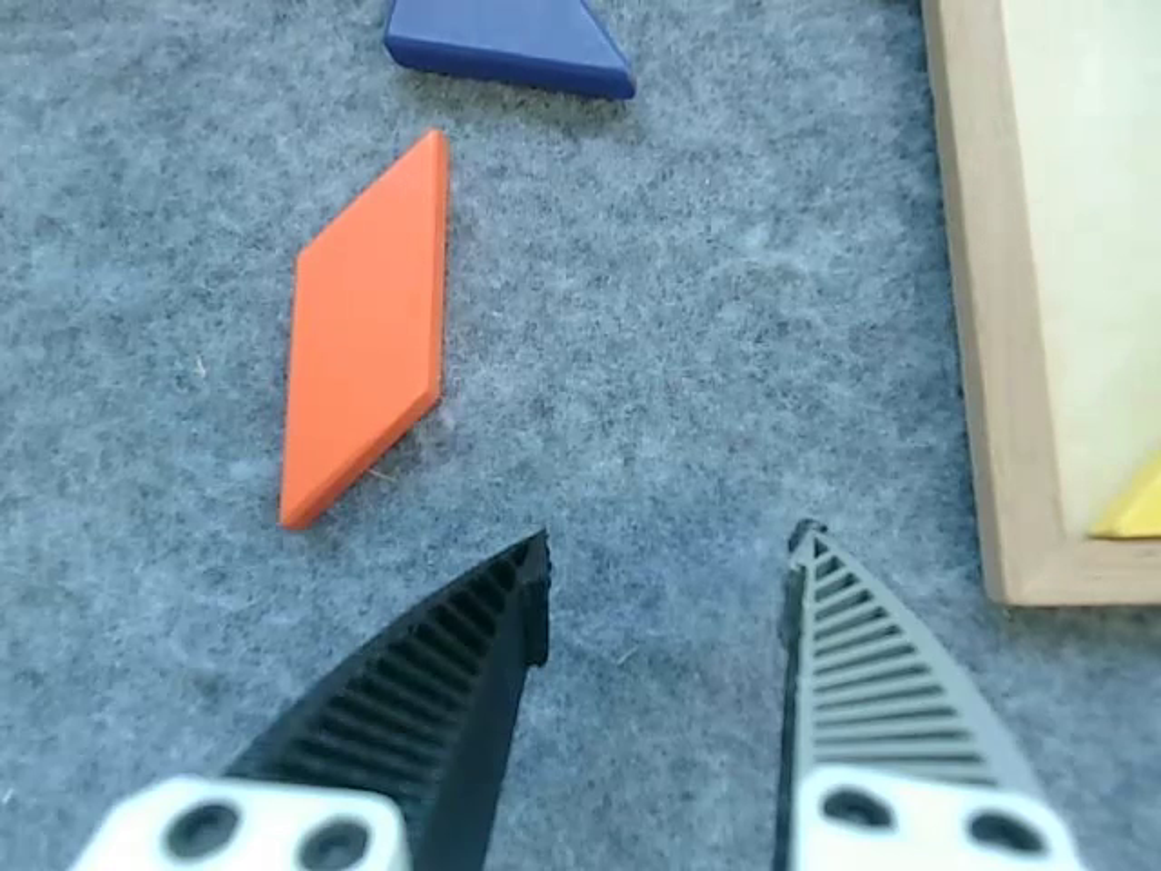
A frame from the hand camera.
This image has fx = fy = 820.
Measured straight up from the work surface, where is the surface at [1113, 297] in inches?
0.0 inches

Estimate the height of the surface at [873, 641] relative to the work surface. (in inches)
1.5 inches

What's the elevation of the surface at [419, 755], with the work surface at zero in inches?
2.1 inches

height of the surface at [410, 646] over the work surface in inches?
1.6 inches

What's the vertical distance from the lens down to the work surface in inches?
5.4 inches

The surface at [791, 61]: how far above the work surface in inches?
0.0 inches

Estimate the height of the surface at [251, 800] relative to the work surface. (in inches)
2.6 inches

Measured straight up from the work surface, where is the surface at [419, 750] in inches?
2.1 inches

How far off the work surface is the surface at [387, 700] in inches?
1.9 inches

